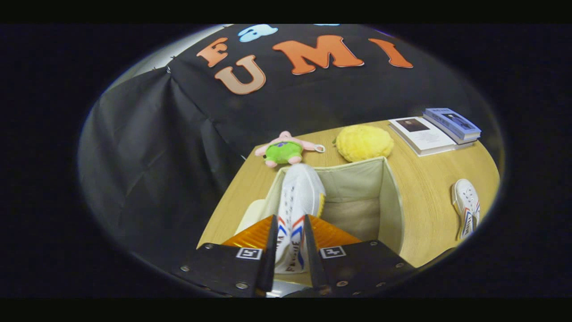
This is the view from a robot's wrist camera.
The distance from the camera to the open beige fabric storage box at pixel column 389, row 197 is 187 millimeters.
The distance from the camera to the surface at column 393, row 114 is 600 millimeters.
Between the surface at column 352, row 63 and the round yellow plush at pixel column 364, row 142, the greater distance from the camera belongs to the surface at column 352, row 63.
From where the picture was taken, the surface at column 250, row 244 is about 84 millimeters away.
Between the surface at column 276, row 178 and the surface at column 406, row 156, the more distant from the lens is the surface at column 406, row 156.
